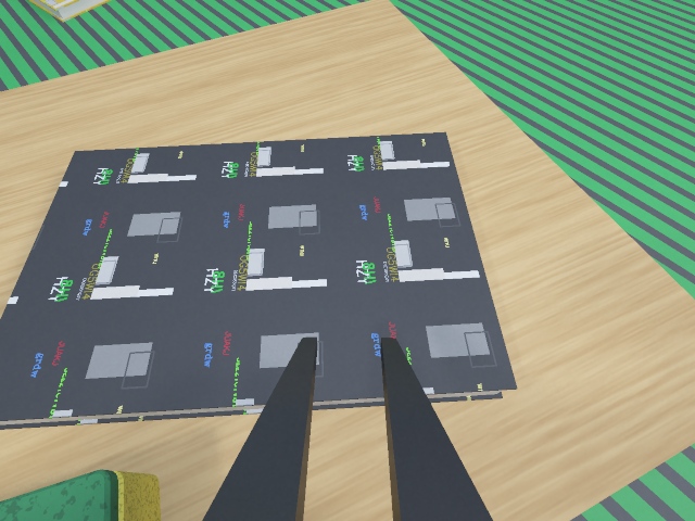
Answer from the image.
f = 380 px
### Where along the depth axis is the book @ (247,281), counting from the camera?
15.3cm

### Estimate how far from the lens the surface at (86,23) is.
29.1cm

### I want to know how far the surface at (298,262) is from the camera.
15.7cm

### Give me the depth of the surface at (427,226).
16.6cm

